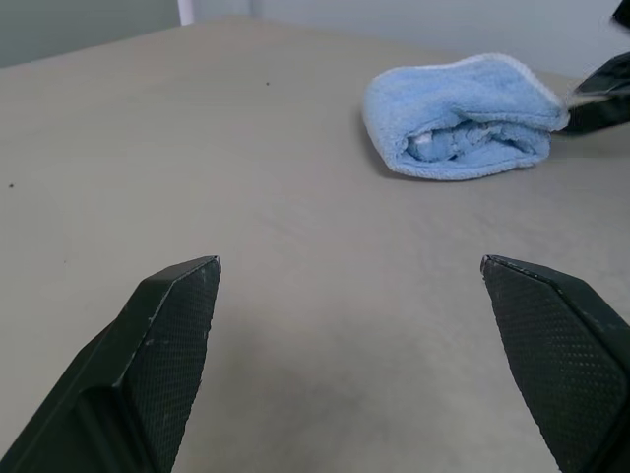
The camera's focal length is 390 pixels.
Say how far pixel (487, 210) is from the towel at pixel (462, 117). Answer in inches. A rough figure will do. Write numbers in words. Three inches
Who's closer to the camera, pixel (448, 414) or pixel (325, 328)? Pixel (448, 414)
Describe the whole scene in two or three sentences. A folded light blue cloth with white edging rests on a plain, beige-grey surface, with part of a dark object touching or close to its right side. Two dark gripper fingers with textured inner faces reach in from the lower left and lower right. A pale, plain background is visible along the top.
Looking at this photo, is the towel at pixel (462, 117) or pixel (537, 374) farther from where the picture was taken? The towel at pixel (462, 117)
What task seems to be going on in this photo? A robot seems to be handling or folding a cloth, though the exact step isn't clear.
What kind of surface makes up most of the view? It is a flat, plain beige-grey surface, likely a tabletop, with a few small dark specks.
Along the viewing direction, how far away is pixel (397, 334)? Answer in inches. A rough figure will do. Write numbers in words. Seven inches
